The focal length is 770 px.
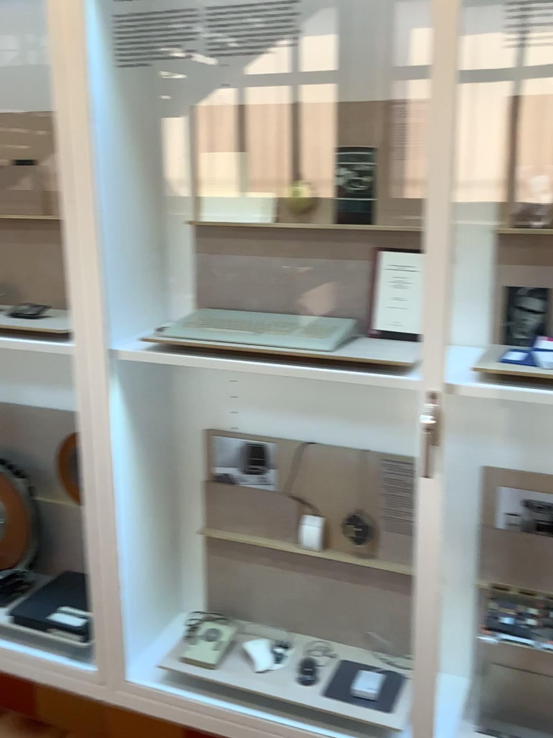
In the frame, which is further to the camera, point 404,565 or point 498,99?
point 404,565

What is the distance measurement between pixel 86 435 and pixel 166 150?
82cm

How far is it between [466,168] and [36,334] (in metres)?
1.24

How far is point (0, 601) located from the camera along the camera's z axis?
8.27 feet

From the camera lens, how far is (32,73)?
2.30m

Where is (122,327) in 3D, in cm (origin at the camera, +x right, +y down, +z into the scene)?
(-42, -12, 211)

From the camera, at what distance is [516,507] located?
6.67 ft

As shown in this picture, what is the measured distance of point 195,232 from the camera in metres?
2.19

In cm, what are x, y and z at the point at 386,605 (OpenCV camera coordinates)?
(32, 67, 222)

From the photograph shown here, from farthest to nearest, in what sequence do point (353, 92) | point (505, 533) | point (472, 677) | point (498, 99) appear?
point (472, 677) > point (505, 533) > point (353, 92) > point (498, 99)

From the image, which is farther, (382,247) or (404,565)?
(404,565)

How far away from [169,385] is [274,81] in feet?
3.05

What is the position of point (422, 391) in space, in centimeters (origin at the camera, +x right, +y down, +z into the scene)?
(33, 5, 173)

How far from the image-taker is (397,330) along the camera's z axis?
1.95m

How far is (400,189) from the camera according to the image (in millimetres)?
1923

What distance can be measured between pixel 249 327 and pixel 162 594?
1.03m

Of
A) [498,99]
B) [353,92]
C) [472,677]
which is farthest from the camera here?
[472,677]

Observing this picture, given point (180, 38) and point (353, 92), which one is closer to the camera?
point (353, 92)

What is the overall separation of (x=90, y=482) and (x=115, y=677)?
1.96 ft

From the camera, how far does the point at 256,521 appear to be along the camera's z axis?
2.35 metres

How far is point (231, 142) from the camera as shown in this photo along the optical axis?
2.09 m

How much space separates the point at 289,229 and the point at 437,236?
1.42 ft

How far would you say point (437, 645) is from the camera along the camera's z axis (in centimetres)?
195
